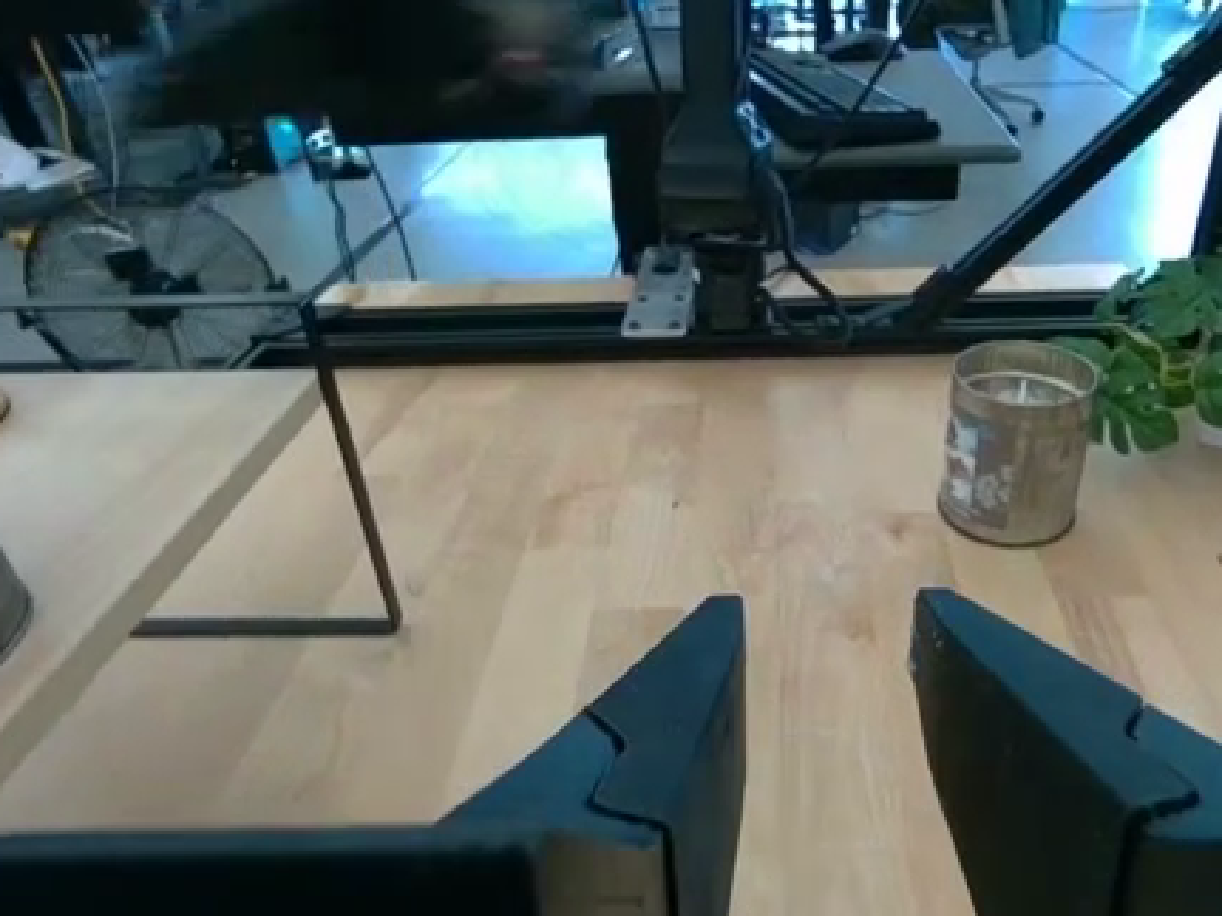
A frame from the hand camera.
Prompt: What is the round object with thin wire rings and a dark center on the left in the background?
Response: It is a fan with a wire guard.

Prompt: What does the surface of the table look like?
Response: It has a light wood grain made up of joined strips in slightly different shades.

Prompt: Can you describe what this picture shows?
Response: A dark two-fingered gripper reaches over a light wooden table with a candle, a leafy plant and a raised shelf on it, with a fan and office furniture in the background.

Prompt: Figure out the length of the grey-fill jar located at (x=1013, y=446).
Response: Around 113 millimeters, longest side.

